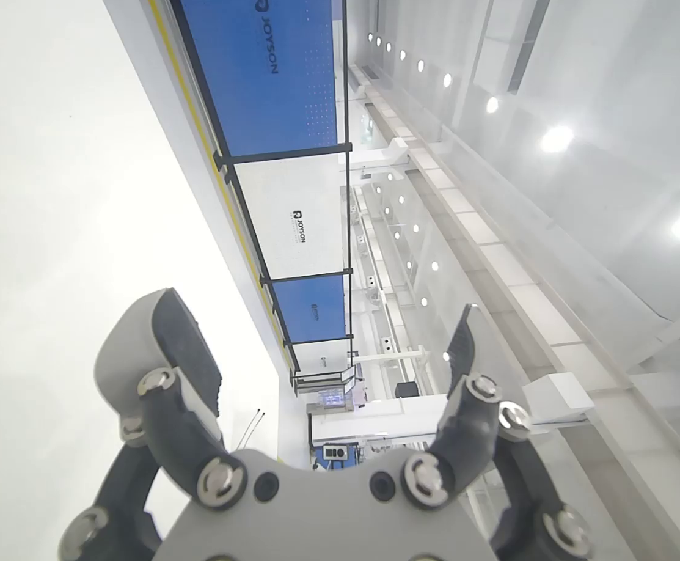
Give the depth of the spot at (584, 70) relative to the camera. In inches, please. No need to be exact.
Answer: approximately 111 in
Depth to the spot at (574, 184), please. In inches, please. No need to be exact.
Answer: approximately 121 in
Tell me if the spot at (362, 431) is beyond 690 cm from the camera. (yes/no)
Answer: no
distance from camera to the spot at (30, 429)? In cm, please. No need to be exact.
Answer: approximately 17 cm
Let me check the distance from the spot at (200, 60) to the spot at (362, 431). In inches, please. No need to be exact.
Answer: approximately 163 in
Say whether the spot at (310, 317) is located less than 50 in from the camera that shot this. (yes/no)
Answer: no
